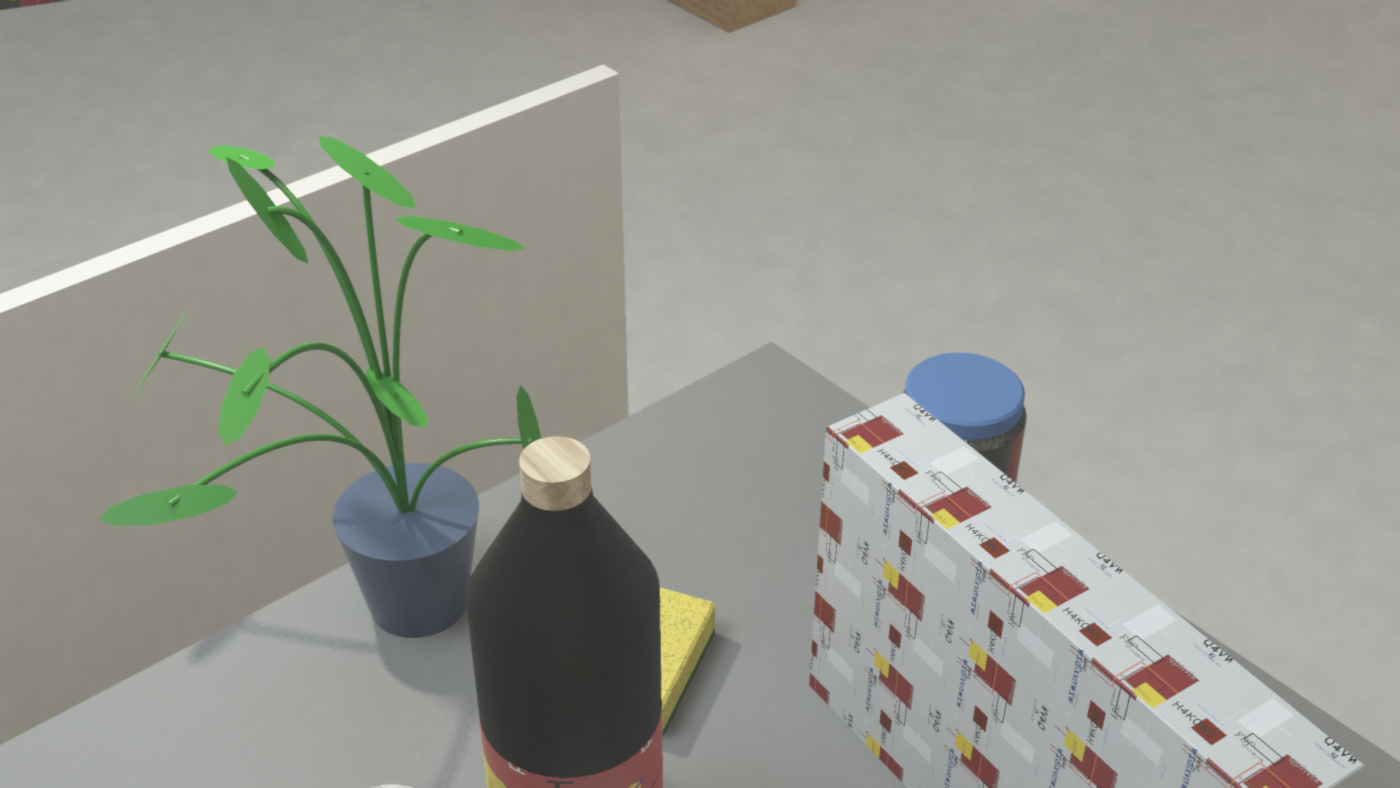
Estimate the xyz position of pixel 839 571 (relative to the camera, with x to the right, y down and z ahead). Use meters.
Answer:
(0.078, 0.100, 0.940)

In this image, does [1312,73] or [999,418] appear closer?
[999,418]

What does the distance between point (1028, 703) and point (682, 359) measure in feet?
5.084

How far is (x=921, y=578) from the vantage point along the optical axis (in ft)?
2.847

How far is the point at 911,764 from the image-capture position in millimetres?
947

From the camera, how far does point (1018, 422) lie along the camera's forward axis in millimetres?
1063

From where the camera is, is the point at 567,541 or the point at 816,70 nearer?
the point at 567,541

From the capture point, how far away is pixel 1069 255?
2.560 metres

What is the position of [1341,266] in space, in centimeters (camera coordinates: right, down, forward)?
(97.3, -19.3, 254.0)

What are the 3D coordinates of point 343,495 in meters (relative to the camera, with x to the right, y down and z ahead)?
(-0.221, 0.063, 1.038)

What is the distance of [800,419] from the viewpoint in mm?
1226

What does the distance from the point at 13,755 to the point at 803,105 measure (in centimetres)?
215.8

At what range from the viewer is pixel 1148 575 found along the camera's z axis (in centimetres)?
201.5

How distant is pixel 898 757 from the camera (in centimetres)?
95.8

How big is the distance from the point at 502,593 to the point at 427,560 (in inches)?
11.05

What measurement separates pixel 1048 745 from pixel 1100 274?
1788 mm

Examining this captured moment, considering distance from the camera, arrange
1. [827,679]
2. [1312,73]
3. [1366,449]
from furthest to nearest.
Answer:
[1312,73]
[1366,449]
[827,679]

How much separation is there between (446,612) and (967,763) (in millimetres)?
343

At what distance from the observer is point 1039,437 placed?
221.8 cm

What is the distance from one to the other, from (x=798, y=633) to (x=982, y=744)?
8.07 inches

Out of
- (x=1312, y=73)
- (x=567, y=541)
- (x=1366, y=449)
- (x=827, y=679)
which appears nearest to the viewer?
(x=567, y=541)

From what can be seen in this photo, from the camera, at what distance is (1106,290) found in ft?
8.159

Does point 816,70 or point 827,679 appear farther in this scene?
point 816,70
